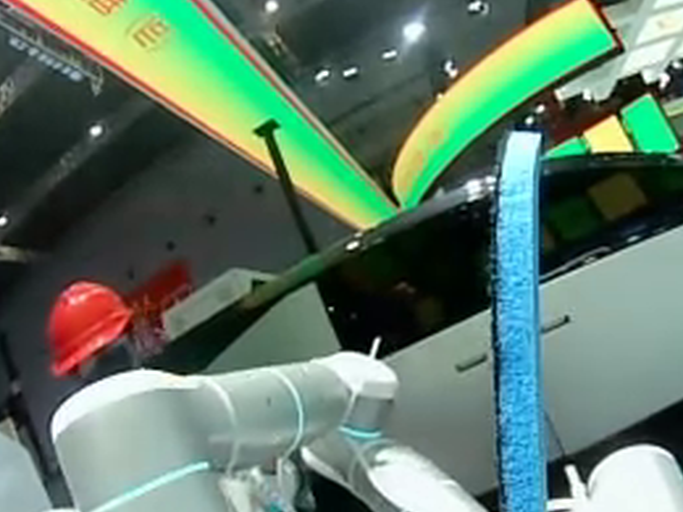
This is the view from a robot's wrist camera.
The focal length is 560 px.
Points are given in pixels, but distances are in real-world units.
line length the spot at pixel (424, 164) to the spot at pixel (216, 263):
2.8m
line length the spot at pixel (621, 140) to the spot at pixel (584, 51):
1.2m
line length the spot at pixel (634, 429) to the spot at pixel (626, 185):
1.2m
